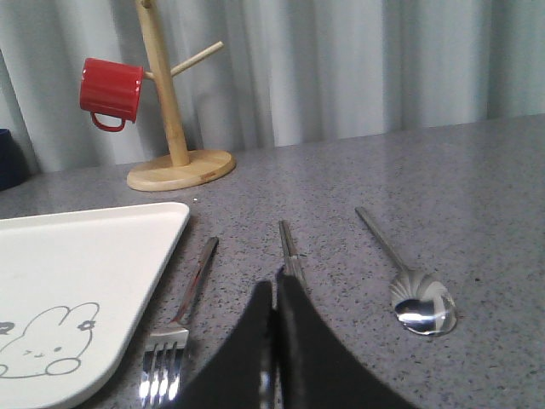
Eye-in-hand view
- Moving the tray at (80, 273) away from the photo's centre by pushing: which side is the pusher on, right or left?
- right
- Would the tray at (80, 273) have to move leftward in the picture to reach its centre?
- no
